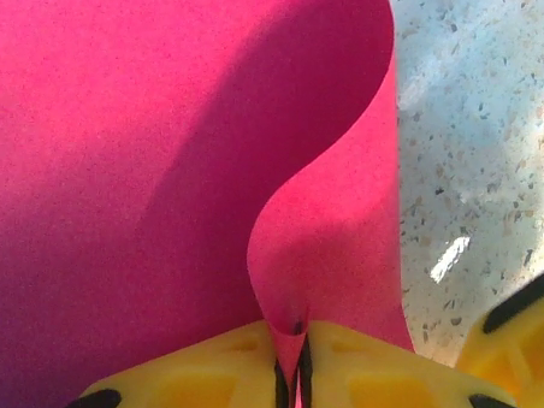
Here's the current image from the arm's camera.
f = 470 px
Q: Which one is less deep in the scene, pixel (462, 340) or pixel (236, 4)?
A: Pixel (236, 4).
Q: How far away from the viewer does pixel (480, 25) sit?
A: Approximately 11.7 cm.
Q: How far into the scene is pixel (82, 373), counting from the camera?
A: Approximately 8.3 cm.
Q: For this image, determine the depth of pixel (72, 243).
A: Approximately 8.2 cm.
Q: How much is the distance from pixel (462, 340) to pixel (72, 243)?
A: Approximately 10.1 cm.
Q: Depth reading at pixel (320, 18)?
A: Approximately 9.8 cm.
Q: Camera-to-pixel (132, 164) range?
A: Approximately 8.6 cm.
